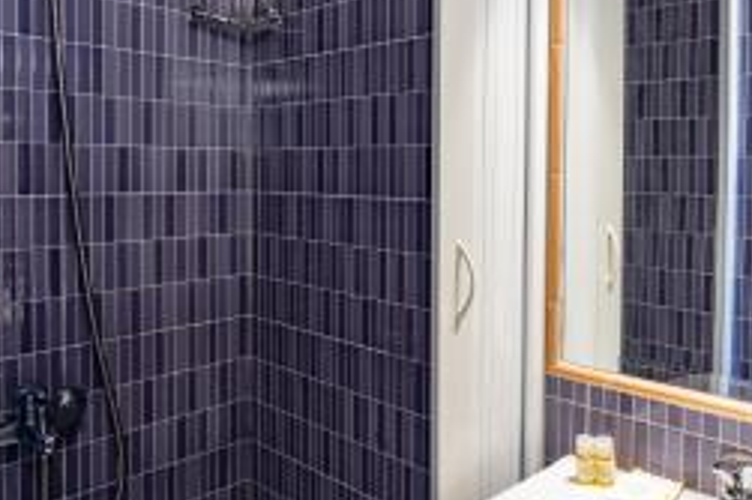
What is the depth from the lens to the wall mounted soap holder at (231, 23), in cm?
169.1
